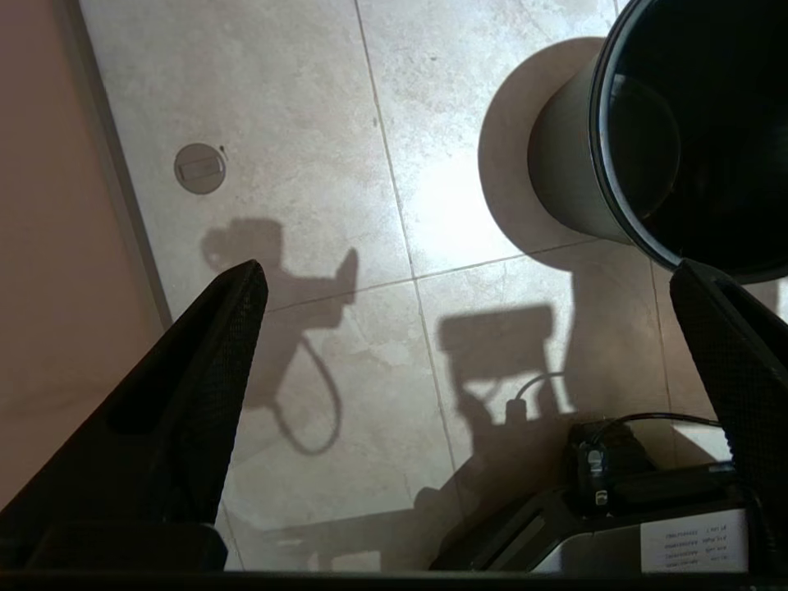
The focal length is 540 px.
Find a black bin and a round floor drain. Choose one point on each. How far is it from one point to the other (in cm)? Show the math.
Black bin: at (725, 128), depth ≈ 57.9 cm
Round floor drain: at (199, 161), depth ≈ 63.4 cm
Offset across the image ≈ 59.0 cm
Depth offset = 63.4 - 57.9 = 5.5 cm
Straight-line distance = sqrt(offset across the image^2 + depth offset^2) = sqrt(59.0^2 + 5.5^2) = 59.3 cm
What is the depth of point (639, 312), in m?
0.708
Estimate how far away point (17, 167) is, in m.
0.441
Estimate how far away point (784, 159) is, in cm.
51.0
